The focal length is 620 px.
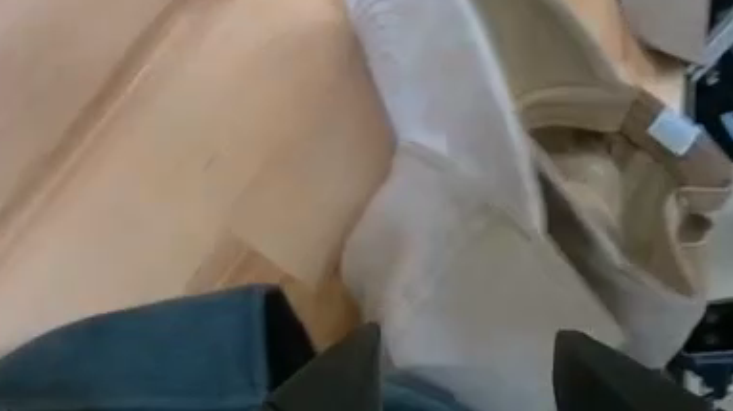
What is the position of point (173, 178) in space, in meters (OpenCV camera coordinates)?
(-0.067, -0.009, 0.226)

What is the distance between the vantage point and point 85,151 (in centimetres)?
21.0

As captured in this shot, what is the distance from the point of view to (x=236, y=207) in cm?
23.8

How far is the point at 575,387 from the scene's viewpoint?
3.57 inches

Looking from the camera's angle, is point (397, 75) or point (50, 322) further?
point (397, 75)

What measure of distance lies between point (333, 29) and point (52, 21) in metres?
0.126

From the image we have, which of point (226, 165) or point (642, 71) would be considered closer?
point (226, 165)

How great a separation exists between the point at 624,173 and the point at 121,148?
0.774 ft

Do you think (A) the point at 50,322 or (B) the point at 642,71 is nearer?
(A) the point at 50,322

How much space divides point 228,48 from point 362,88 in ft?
0.228

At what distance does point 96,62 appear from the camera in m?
0.222

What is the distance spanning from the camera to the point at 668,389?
0.250 ft

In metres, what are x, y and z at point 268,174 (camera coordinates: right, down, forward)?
(-0.038, -0.012, 0.252)

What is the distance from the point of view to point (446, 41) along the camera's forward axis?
225mm

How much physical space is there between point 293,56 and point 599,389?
22.8 cm

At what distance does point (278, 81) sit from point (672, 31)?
19.26 inches

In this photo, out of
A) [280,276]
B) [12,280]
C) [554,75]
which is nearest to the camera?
[12,280]

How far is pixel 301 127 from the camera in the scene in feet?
0.889

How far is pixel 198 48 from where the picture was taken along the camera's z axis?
25.0 centimetres

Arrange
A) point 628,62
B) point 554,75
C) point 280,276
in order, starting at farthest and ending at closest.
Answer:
point 628,62 → point 554,75 → point 280,276

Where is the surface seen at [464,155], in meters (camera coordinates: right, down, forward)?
(0.034, -0.017, 0.215)

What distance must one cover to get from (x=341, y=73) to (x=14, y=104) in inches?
5.50

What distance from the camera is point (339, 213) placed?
26.9 centimetres
